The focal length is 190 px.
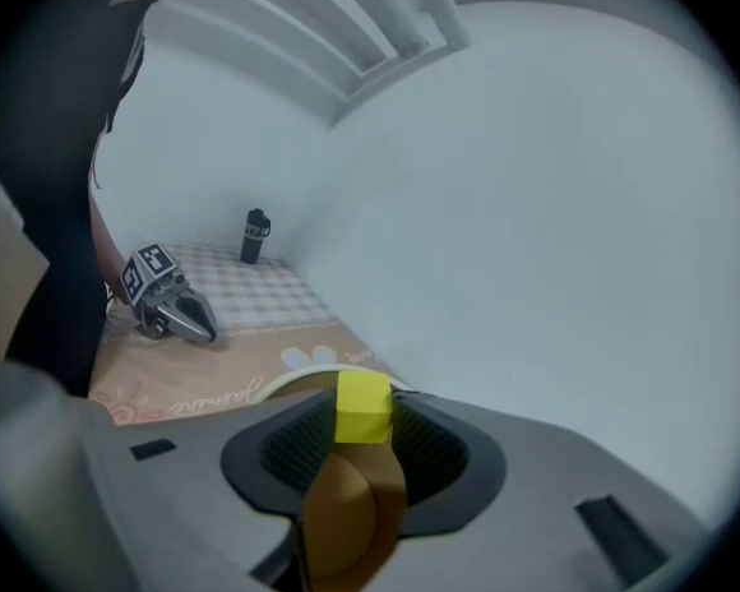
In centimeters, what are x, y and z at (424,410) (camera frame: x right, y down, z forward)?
(2.6, 5.4, 8.1)

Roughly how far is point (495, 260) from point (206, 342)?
579 mm

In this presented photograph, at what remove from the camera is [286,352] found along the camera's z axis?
15.53 inches

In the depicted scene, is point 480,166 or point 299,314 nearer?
point 480,166

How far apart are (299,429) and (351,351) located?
17.82 inches

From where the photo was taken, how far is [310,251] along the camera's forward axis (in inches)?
29.39

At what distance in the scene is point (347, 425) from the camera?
0.10 m

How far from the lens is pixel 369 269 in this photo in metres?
0.57

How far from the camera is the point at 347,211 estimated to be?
2.068 ft

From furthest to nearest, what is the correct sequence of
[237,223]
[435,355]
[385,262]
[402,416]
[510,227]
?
[237,223], [385,262], [435,355], [510,227], [402,416]

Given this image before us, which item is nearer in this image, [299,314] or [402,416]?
[402,416]

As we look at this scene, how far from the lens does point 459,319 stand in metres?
0.41

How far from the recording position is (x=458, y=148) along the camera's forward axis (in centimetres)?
40.7

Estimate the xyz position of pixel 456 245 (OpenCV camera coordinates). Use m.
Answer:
(0.203, -0.118, 0.423)

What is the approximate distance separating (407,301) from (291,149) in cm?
81.8

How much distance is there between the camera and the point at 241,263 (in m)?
0.67

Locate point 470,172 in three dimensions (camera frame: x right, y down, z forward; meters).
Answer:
(0.249, -0.303, 0.395)

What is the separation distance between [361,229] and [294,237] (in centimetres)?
40.6

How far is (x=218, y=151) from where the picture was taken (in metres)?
0.50

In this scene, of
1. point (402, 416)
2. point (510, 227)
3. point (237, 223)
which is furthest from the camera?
point (237, 223)

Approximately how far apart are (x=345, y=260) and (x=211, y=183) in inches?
24.78

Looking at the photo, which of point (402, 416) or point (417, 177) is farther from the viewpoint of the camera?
point (417, 177)

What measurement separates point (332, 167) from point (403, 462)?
88.8cm
